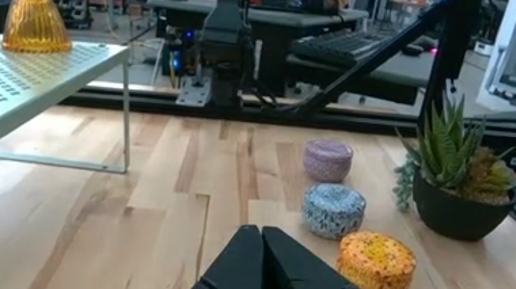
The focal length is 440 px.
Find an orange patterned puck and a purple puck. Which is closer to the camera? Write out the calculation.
Orange patterned puck: pixel (375, 259), depth: about 36.2 cm
Purple puck: pixel (327, 152), depth: about 57.7 cm
Comparison: 36.2 < 57.7
Closer to the camera: orange patterned puck
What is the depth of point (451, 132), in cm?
44.5
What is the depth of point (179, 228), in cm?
45.9
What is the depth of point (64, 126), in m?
0.672
